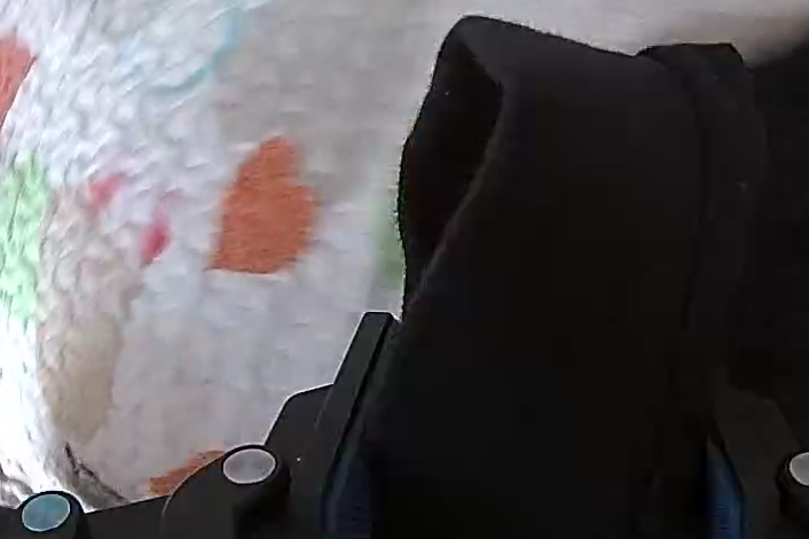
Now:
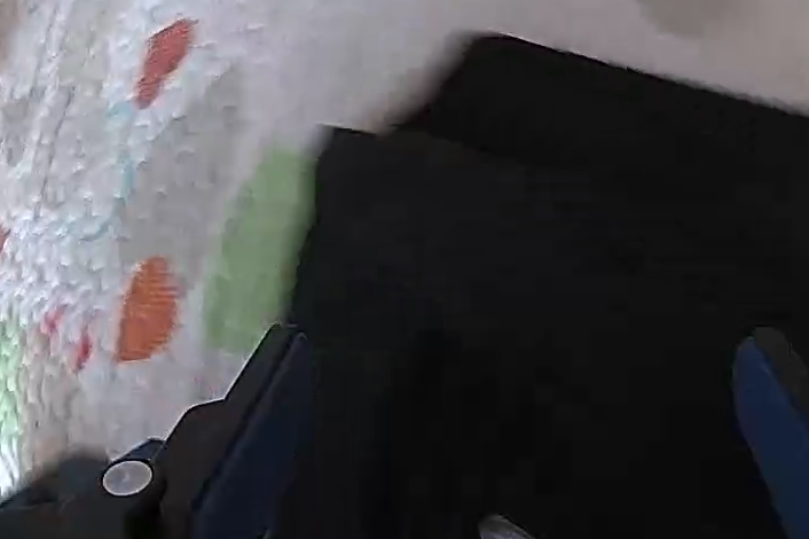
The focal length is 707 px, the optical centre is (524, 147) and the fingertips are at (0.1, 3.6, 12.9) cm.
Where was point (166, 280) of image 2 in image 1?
[299, 177]
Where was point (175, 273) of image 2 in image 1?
[315, 170]
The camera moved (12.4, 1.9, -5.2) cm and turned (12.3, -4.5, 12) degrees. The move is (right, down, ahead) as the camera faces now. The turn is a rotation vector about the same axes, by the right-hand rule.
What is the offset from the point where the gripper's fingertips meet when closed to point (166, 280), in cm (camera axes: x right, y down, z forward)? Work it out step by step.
In image 1: (299, 177)
Lens distortion: too large to triangulate
Depth by eye ≈ 32.2 cm
Right of the camera ≈ -18.2 cm
Down from the camera ≈ 6.8 cm
From the fingertips = (right, down, depth) - fingertips = (-18.2, 6.8, 32.2) - (0.1, 3.6, 12.9) = (-18.3, 3.2, 19.3) cm
If I closed now, would that point be between the fingertips? no
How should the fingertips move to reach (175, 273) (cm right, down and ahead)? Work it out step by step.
In image 1: (315, 170)
Lens distortion: too large to triangulate
Depth by eye ≈ 32.0 cm
Right of the camera ≈ -17.5 cm
Down from the camera ≈ 6.3 cm
From the fingertips = (right, down, depth) - fingertips = (-17.5, 6.3, 32.0) - (0.1, 3.6, 12.9) = (-17.6, 2.7, 19.1) cm
If I closed now, would that point be between the fingertips? no
